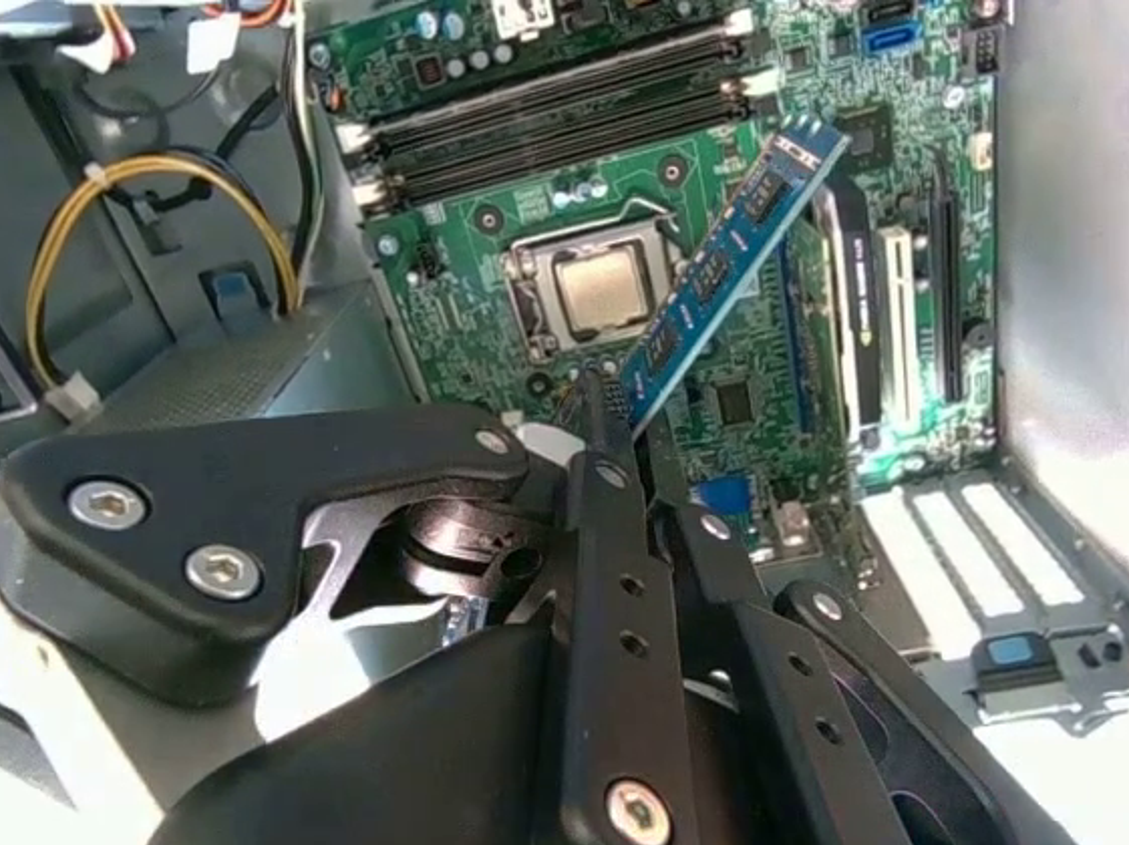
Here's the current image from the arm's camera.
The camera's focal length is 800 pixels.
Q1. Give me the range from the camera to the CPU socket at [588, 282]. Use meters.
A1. 0.329m from the camera.

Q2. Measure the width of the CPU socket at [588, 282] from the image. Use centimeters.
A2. Something like 5.0cm.

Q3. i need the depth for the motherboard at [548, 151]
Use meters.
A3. 0.306m from the camera.

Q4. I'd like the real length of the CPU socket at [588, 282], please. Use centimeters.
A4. Best guess, 7.2cm.

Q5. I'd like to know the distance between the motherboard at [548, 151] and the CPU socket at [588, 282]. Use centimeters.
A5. roughly 5.3cm

